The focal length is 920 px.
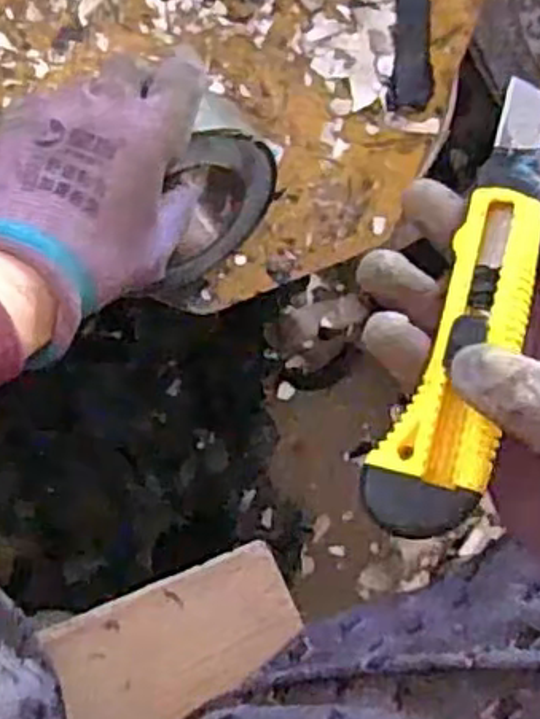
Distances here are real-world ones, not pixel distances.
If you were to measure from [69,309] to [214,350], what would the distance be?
1.340 feet

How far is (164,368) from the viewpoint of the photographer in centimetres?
73.9

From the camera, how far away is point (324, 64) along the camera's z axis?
0.535m

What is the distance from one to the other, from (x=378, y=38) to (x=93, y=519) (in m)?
0.430

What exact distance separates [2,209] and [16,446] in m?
0.390

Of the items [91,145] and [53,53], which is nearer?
[91,145]

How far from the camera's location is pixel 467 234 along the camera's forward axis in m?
0.365

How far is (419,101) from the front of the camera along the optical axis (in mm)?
542

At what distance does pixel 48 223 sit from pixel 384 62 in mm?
267

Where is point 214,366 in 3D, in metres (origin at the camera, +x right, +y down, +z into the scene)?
(-0.047, 0.006, 0.770)

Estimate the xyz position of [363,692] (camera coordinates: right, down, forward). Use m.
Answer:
(0.045, 0.163, 0.467)

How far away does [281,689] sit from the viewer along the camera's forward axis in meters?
0.499

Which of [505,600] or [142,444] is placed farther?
[142,444]

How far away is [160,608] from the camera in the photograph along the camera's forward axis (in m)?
0.535

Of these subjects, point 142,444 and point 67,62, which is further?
point 142,444

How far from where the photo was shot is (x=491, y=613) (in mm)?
467

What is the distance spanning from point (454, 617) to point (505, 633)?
36 millimetres

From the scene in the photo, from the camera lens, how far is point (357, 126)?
21.25 inches

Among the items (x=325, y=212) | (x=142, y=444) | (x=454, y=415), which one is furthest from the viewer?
(x=142, y=444)

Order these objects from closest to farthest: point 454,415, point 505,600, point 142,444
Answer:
1. point 454,415
2. point 505,600
3. point 142,444

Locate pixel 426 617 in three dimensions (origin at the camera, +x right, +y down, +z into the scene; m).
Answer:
(0.080, 0.134, 0.496)

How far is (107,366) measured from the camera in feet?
2.376

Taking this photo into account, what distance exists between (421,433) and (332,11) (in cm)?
29.7
